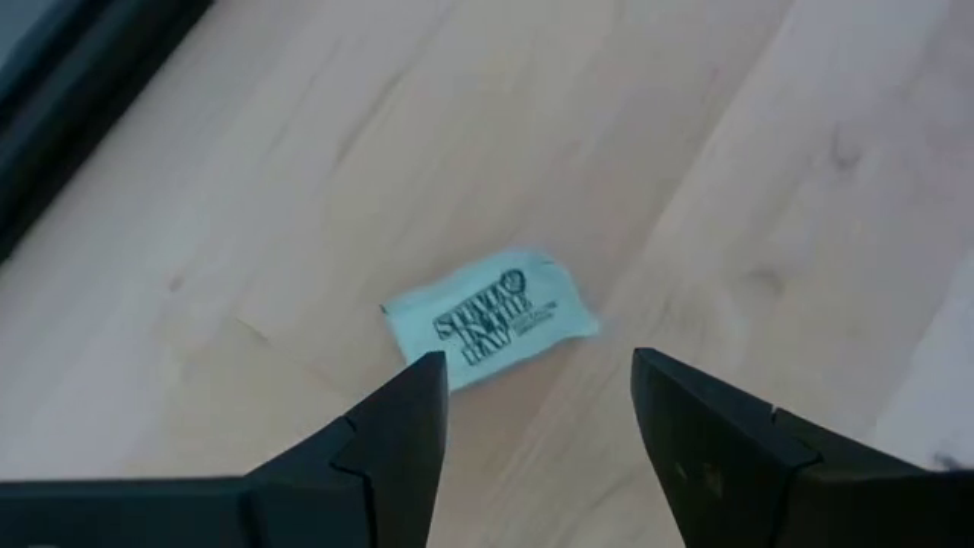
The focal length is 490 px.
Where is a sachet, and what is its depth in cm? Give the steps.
Position in the image: (487, 318)
Edge pixels: (401, 353), (573, 282)
Span in pixels = sqrt((573 - 401)^2 + (353 - 282)^2) = 186 px
Real span: about 5.5 cm
Depth = focal length * real span / span in pixels = 490 * 5.5 / 186 = 14.5 cm
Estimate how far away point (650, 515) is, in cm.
14.3
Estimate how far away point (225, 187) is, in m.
0.15
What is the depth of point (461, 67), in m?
0.15
